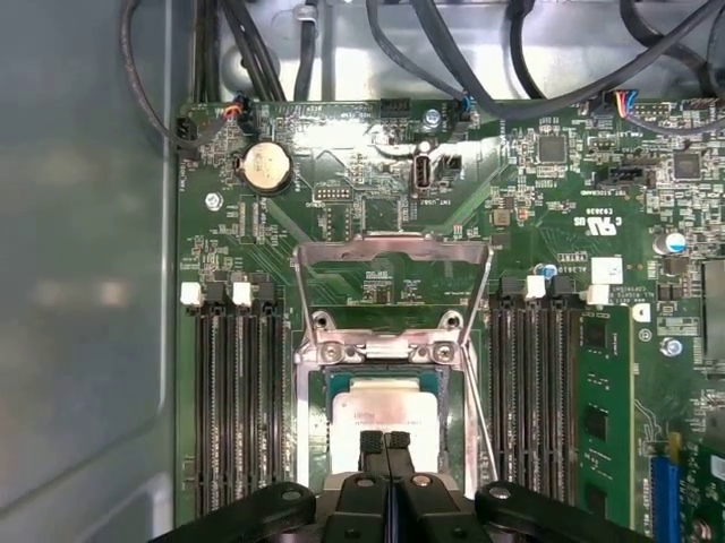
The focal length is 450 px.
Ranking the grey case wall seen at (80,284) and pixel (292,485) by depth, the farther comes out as the grey case wall seen at (80,284).
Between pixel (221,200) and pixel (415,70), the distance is 96 millimeters.
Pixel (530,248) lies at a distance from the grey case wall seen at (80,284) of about 167 millimeters.
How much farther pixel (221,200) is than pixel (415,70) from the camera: 43 millimeters.
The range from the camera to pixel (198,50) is 211 millimeters.
